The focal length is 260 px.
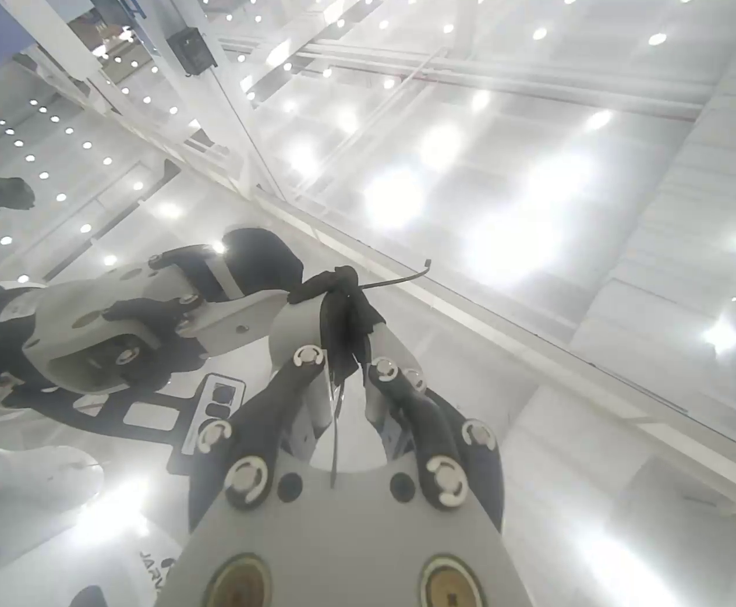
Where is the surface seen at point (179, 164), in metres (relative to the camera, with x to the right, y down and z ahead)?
(-4.574, -3.358, 5.963)

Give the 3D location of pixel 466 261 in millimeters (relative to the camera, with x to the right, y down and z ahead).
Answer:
(1581, -679, 4322)

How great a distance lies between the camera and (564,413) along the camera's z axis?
3.940m

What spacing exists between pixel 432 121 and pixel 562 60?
6.733 feet

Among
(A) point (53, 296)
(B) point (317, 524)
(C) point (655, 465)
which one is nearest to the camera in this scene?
(B) point (317, 524)

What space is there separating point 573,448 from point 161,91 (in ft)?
32.646

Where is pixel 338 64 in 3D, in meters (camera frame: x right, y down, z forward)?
(-0.702, -5.386, 5.781)

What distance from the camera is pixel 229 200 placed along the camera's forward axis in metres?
5.994

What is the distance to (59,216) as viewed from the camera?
463.4 centimetres

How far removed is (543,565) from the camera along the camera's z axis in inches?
135.44

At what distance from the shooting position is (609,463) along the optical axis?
3.602 meters

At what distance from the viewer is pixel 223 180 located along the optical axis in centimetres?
605.4

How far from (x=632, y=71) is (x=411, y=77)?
336.4 cm

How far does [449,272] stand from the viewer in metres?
4.371

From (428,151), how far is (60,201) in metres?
7.206

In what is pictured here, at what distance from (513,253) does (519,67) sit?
325.4 cm

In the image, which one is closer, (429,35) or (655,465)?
(655,465)

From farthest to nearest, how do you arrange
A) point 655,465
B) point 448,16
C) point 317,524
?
1. point 448,16
2. point 655,465
3. point 317,524

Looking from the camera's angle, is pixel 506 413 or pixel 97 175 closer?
pixel 506 413

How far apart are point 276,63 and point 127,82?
10.371ft

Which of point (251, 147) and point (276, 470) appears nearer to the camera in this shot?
point (276, 470)

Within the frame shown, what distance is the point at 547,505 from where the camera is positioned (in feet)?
12.095

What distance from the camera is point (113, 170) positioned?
5.234 metres
